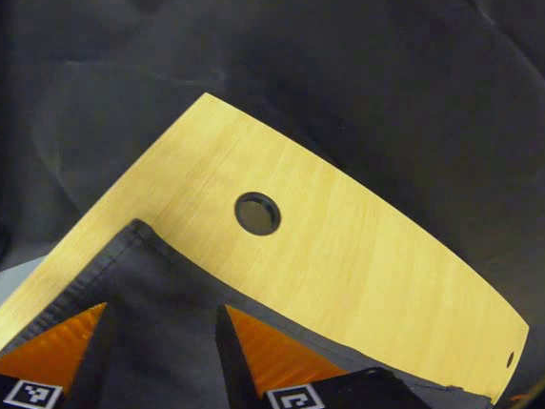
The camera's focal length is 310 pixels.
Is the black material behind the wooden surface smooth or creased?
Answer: Creased
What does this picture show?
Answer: It shows a gripper with orange and black fingers in front of a pale wooden surface surrounded by black material.
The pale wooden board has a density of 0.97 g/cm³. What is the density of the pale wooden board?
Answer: 0.97 g/cm³
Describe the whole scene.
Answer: A pale, curved wooden surface with a round, dark-rimmed fitting in it lies between areas of creased black material. A smaller dark mark or hole is near the far right end of the wood. Two orange and black gripper fingers with black-and-white square markers reach in from the bottom edge.
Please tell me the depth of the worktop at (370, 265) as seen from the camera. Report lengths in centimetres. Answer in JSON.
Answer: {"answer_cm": 38.5}
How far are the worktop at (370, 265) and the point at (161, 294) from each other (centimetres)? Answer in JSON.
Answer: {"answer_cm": 26.5}
